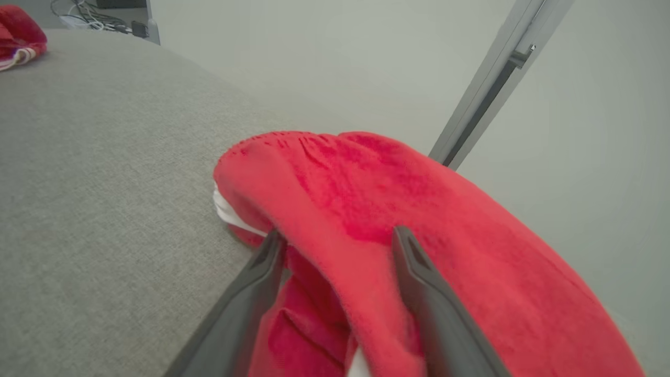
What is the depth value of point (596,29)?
Approximately 330 mm
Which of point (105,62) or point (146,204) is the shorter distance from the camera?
Point (146,204)
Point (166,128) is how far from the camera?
Approximately 216 mm
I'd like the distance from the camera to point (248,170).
Approximately 126 mm
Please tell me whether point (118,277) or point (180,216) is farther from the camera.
Point (180,216)
